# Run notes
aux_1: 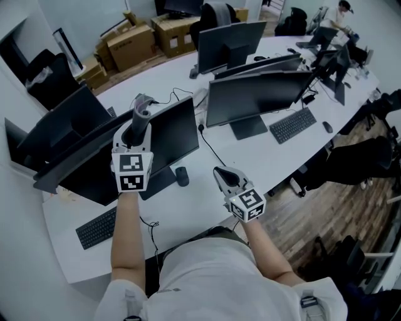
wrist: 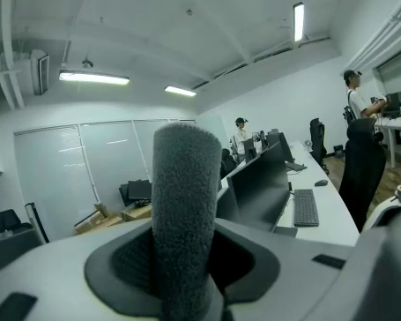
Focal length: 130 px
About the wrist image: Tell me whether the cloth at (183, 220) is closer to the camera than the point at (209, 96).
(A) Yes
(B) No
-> (A)
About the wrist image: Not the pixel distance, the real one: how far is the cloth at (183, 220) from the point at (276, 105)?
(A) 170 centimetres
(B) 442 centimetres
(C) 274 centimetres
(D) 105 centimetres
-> (B)
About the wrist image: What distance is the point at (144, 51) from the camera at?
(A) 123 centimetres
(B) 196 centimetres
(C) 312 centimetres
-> (B)
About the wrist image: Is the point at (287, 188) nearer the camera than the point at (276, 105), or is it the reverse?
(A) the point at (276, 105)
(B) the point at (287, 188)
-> (B)
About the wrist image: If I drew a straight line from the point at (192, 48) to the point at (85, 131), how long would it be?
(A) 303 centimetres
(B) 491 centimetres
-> (A)
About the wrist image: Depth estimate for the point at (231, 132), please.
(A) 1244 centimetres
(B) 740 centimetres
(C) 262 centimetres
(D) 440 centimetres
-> (D)
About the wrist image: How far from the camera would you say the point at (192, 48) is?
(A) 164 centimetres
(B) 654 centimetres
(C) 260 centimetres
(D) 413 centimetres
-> (C)
